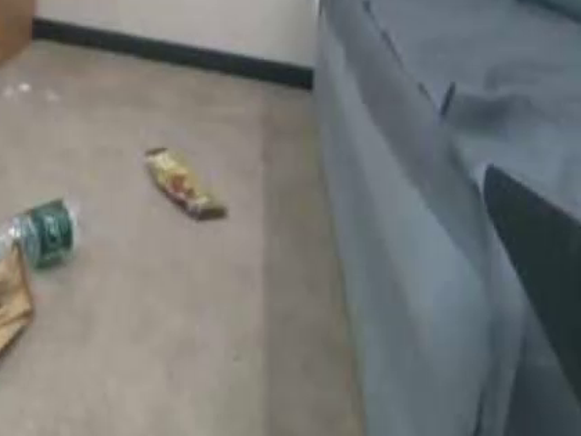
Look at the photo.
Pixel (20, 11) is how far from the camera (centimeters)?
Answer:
173.6 cm
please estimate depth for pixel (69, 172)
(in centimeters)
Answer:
120.2 cm
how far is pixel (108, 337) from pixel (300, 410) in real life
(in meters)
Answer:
0.241 m
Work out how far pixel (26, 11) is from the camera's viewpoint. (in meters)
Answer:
1.795 m
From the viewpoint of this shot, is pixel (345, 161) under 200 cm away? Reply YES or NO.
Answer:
YES
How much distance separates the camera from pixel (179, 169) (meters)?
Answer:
1.268 m
